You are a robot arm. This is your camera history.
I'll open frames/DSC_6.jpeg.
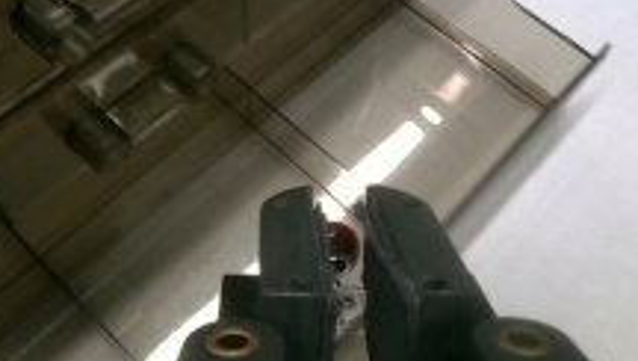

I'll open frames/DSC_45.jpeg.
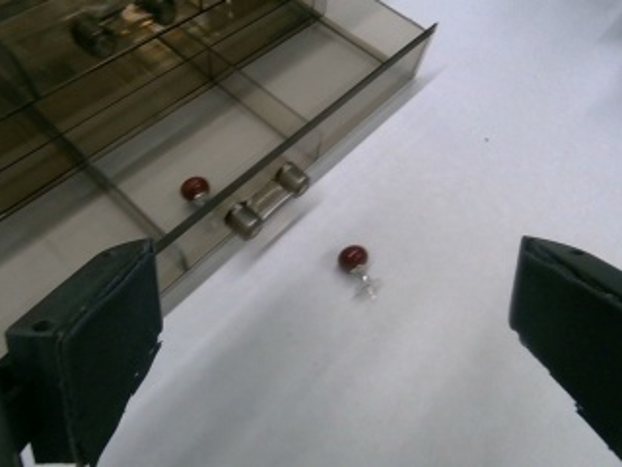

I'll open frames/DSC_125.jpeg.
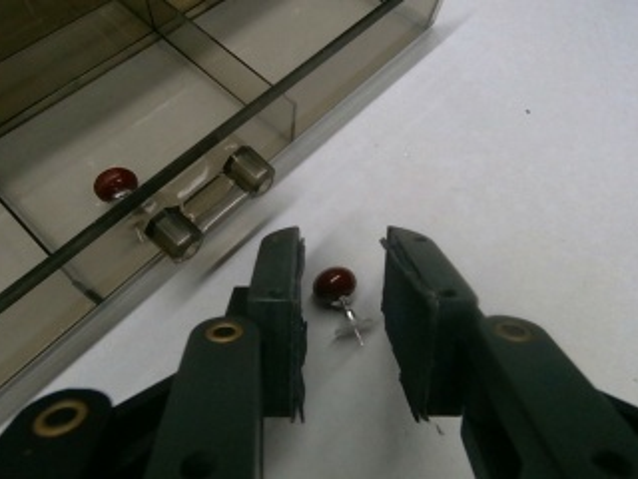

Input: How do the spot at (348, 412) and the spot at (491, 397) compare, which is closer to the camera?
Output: the spot at (491, 397)
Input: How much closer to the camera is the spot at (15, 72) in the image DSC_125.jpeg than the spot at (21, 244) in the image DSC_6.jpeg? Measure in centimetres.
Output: 3.5 centimetres
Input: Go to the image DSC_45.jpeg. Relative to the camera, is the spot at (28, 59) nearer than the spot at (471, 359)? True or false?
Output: true
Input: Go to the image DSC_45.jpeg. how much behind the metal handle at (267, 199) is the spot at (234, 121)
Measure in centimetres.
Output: 3.6 centimetres
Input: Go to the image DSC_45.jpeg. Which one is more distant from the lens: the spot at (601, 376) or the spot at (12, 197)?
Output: the spot at (12, 197)
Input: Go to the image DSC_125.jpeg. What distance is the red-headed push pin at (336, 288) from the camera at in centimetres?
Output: 10.9 centimetres
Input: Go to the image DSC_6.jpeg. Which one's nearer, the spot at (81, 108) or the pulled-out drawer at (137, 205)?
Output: the spot at (81, 108)
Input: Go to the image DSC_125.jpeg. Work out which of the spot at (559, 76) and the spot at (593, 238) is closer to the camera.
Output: the spot at (593, 238)
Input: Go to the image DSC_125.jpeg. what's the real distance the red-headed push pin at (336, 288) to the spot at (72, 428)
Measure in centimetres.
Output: 6.7 centimetres
